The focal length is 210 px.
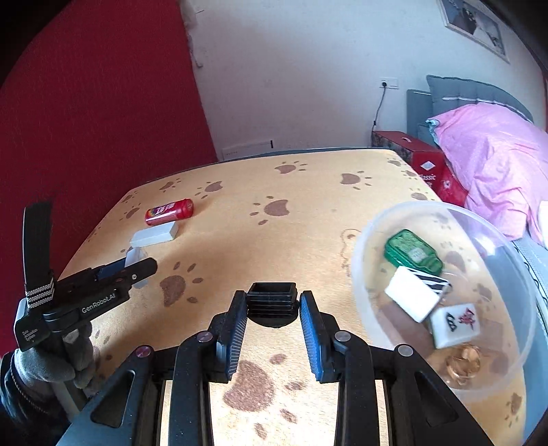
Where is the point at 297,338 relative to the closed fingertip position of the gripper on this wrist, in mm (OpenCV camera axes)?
(17, 44, 34)

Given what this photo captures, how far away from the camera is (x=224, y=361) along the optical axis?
0.072m

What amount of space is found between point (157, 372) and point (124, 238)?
37.4 centimetres

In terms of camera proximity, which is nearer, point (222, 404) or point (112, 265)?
point (222, 404)

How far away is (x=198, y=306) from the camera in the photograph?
0.202 m

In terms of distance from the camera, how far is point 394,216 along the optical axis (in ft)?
0.692

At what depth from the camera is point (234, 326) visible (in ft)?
0.297

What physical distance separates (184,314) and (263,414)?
128 mm

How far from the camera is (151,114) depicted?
706mm

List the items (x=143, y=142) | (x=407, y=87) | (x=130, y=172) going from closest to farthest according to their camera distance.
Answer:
1. (x=130, y=172)
2. (x=143, y=142)
3. (x=407, y=87)

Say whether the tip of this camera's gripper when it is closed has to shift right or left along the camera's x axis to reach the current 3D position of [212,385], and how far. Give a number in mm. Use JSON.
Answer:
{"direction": "left", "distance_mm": 53}

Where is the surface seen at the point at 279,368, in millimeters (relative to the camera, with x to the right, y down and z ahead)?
(4, 100, 147)

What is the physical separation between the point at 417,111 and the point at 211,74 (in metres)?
1.533

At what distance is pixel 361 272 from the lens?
0.162 m

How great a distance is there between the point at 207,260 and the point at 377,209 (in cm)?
23.7

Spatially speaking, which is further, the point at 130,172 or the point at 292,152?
the point at 130,172

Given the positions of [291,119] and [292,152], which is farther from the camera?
[291,119]

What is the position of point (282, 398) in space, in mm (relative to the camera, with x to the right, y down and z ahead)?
(5, 117, 127)

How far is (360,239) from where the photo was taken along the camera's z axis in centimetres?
19.1

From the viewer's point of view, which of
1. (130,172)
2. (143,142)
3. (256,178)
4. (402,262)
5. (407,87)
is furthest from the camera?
(407,87)

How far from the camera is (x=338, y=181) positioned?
338 mm

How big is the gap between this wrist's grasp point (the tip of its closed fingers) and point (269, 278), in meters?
0.087

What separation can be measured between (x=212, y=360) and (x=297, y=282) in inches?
5.55

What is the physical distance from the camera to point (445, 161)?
92.0 centimetres

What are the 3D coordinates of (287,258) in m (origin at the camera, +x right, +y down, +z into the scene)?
(0.013, 0.018, 0.232)

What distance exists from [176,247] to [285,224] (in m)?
0.159

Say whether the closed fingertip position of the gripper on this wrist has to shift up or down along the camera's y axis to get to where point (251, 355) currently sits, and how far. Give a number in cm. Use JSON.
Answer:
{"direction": "down", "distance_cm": 5.8}
